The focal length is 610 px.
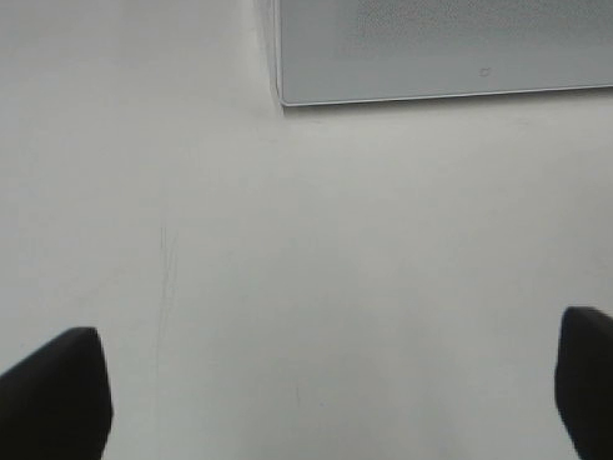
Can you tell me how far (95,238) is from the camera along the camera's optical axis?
0.452 meters

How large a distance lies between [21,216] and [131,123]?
0.391 ft

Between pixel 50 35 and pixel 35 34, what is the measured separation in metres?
0.014

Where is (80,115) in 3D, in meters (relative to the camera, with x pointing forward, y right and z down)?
(0.532, -0.191, -0.097)

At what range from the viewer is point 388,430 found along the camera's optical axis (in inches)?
14.45

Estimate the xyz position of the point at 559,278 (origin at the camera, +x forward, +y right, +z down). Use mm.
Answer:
(434, 181, 34)

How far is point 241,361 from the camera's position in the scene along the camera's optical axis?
39.3 cm

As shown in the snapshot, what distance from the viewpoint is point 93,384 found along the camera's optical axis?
116 millimetres

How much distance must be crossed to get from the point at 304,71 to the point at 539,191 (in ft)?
0.692

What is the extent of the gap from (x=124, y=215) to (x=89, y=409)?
1.203ft

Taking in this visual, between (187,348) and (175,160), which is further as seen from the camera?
(175,160)

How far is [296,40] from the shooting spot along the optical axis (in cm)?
46.4

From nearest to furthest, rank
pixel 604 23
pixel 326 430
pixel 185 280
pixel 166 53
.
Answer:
pixel 326 430 < pixel 185 280 < pixel 604 23 < pixel 166 53

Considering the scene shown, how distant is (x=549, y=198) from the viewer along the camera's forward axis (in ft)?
1.576

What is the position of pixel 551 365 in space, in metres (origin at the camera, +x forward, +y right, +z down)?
(0.394, 0.157, 0.087)

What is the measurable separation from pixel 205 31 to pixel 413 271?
1.099 ft

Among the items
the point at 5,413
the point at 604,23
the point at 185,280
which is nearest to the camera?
the point at 5,413

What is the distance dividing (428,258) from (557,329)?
9.8 cm

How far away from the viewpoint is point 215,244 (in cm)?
44.9

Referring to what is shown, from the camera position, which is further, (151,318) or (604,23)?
(604,23)

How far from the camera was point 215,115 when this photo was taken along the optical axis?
0.535 m

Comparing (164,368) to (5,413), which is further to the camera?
(164,368)

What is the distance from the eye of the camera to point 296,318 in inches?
16.24
